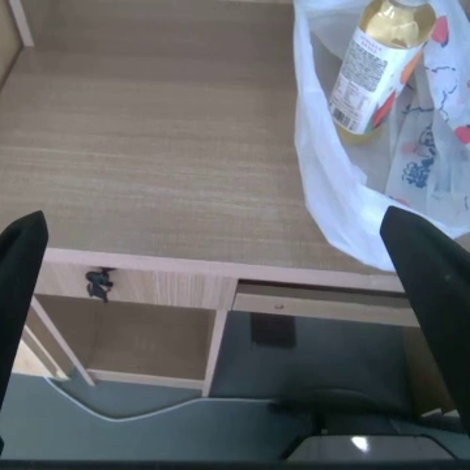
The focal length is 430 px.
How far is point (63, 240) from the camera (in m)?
0.43
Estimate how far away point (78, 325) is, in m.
0.86
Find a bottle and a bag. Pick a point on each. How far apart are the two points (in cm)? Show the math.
Bottle: at (394, 28), depth ~ 39.7 cm
Bag: at (426, 170), depth ~ 46.5 cm
Gap in the image plane ~ 13.8 cm
Depth gap = 46.5 - 39.7 = 6.8 cm
Distance = sqrt(gap in the image plane**2 + depth gap**2) = sqrt(13.8**2 + 6.8**2) = 15.4 cm
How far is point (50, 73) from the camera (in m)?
0.57
